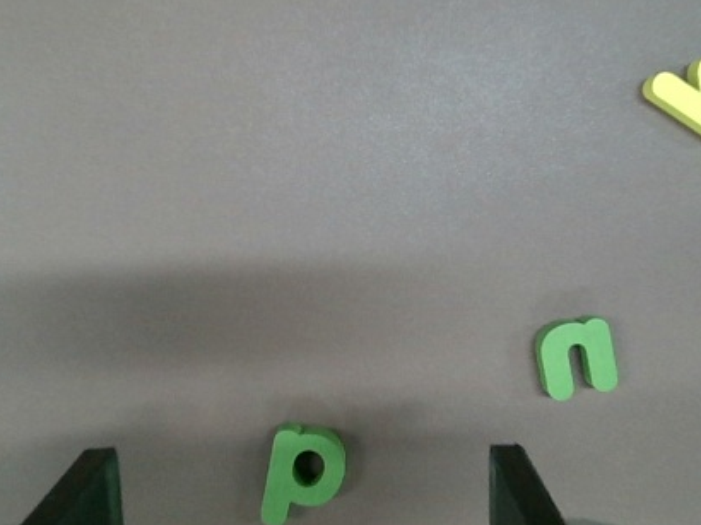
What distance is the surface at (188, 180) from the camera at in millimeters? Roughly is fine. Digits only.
212
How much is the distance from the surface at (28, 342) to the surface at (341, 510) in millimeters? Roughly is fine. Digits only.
116
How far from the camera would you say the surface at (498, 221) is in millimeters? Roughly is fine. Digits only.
215
